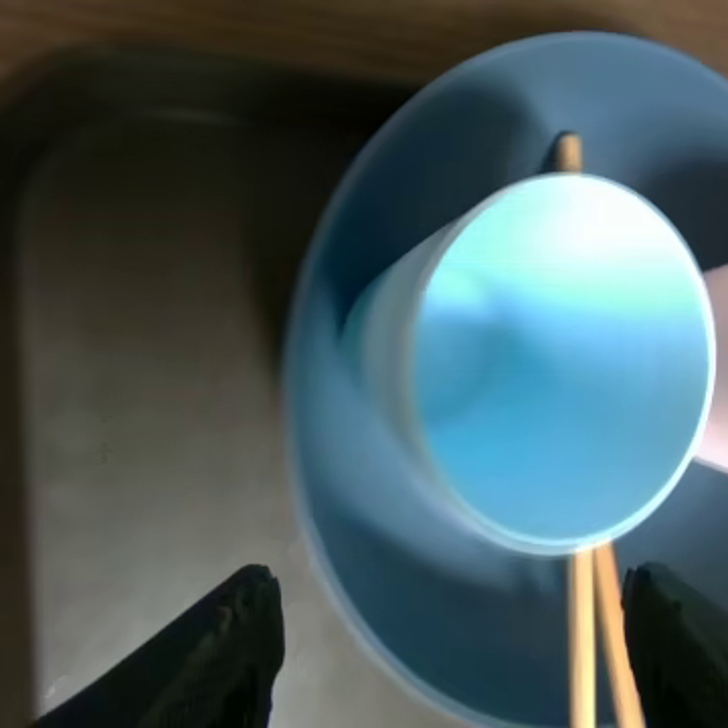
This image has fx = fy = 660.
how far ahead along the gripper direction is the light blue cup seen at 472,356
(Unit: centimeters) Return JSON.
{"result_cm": 12.5}
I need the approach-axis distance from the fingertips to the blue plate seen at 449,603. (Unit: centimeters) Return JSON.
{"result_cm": 8.1}
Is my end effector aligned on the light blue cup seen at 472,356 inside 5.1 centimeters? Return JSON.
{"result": true}
